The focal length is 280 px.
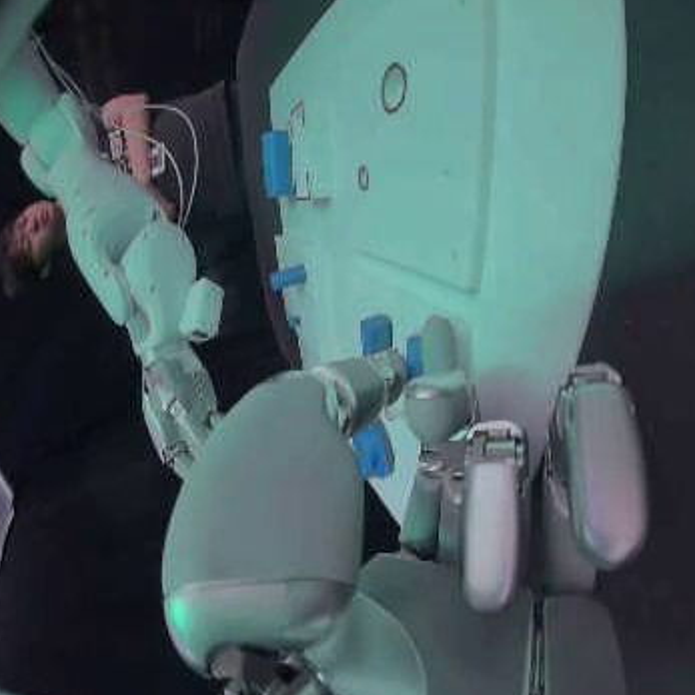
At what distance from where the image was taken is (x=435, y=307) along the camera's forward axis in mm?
141

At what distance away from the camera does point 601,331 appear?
0.070 meters

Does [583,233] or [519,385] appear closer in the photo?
[583,233]

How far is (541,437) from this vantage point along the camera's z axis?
0.099 meters

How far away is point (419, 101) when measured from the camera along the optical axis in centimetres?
11.0

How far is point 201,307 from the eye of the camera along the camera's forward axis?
0.835 ft

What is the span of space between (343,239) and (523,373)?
0.152 meters

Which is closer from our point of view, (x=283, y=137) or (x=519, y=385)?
(x=519, y=385)

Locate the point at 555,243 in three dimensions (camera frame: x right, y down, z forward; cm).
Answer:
(7.5, -3.4, 7.9)

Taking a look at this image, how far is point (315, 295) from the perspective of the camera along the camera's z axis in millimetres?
281

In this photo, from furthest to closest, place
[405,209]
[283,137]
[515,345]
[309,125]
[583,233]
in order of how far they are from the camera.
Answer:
[283,137], [309,125], [405,209], [515,345], [583,233]

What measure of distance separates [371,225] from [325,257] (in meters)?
0.083

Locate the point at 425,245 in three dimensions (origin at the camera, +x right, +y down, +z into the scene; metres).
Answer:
(0.038, -0.042, 0.131)

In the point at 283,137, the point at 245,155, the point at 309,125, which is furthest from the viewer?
the point at 245,155

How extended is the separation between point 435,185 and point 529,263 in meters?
0.052

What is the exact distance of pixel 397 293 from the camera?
16.6 cm

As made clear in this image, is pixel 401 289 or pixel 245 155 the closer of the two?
pixel 401 289

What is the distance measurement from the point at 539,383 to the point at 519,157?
75mm

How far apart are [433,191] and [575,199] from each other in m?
0.064

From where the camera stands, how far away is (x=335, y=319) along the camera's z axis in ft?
0.828

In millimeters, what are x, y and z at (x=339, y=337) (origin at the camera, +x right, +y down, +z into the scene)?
(-8, -8, 255)

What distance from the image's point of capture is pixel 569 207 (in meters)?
0.071
